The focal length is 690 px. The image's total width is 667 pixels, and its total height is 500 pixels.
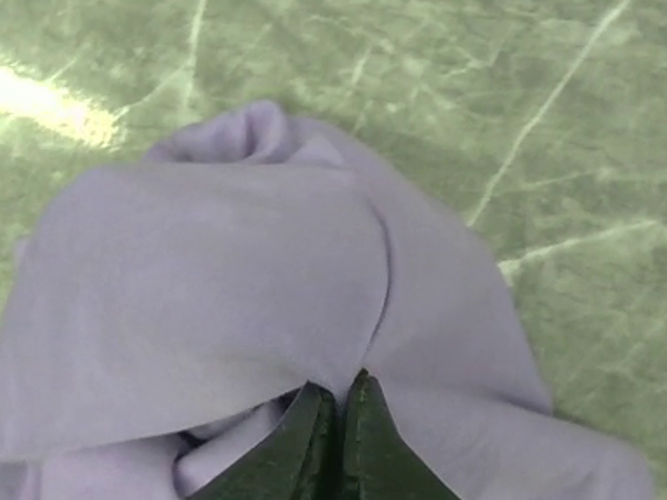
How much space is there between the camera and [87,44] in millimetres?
260

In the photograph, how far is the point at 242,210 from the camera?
239mm

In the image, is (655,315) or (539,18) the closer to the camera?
(539,18)

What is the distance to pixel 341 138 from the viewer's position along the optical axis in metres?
0.262

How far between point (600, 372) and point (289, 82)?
0.192 meters

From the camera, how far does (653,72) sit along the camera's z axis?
30.6cm

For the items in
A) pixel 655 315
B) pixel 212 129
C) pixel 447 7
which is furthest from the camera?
pixel 655 315

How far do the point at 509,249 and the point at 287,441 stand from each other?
8.52 inches

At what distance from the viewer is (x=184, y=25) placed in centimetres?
26.7

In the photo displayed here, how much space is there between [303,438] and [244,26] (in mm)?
205

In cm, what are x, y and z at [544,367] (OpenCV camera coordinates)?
(9.7, 5.4, 30.7)

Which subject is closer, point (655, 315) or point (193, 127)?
point (193, 127)

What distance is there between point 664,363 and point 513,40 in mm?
168

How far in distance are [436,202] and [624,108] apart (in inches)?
4.17

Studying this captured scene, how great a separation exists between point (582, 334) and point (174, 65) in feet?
0.689

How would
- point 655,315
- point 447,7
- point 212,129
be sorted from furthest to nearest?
point 655,315 > point 447,7 > point 212,129

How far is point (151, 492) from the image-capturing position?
0.719 feet

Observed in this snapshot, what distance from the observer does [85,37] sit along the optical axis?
0.260 m

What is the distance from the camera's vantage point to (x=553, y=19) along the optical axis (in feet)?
0.967

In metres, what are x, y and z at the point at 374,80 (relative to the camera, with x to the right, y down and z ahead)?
(0.017, -0.068, 0.282)

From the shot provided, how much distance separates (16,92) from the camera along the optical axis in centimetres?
25.7

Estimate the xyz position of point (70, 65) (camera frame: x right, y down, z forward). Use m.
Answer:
(-0.096, -0.067, 0.260)

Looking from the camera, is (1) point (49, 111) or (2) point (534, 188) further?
(2) point (534, 188)
